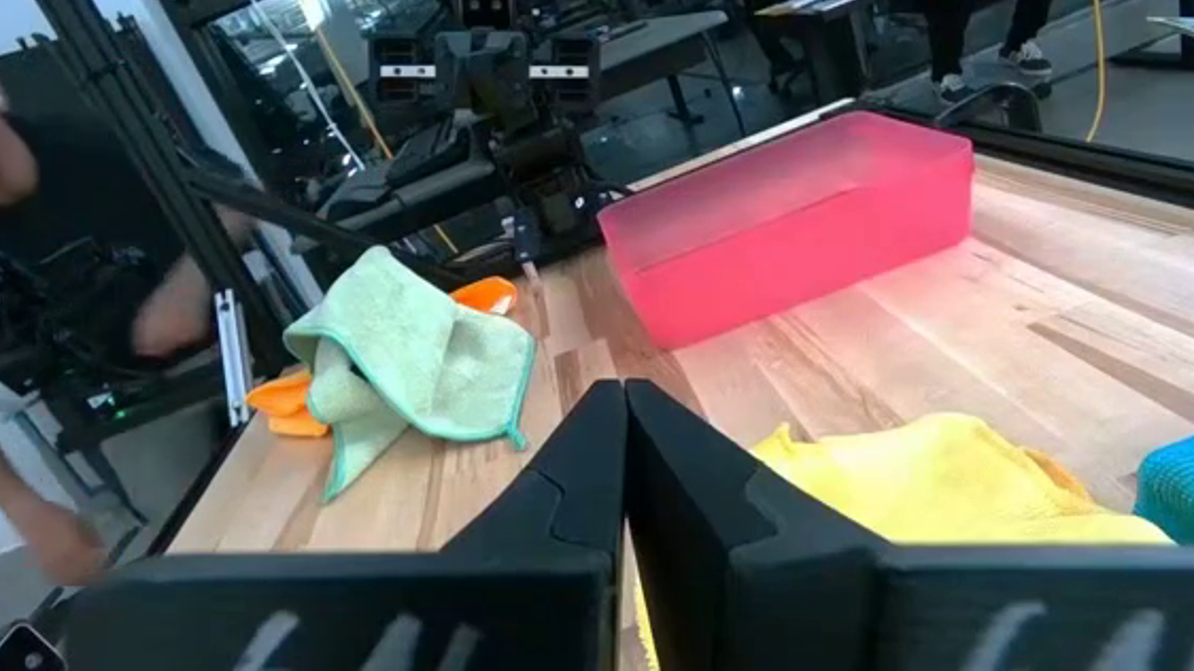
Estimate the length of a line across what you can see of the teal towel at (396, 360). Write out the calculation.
Actual span ≈ 17.9 cm
Opposite edges: (310, 384), (520, 328)
Apparent span = sqrt((520 - 310)^2 + (384 - 328)^2) = 217 px
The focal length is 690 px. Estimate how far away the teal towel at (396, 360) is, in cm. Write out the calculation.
Distance from the camera = focal length * actual span / apparent span = 690 * 17.9 / 217 = 56.9 cm
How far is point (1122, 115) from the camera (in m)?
2.560
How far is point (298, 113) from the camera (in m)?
3.730
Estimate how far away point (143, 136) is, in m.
0.672
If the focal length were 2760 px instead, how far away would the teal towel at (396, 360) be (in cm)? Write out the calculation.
Distance from the camera = focal length * actual span / apparent span = 2760 * 17.9 / 217 = 227.7 cm
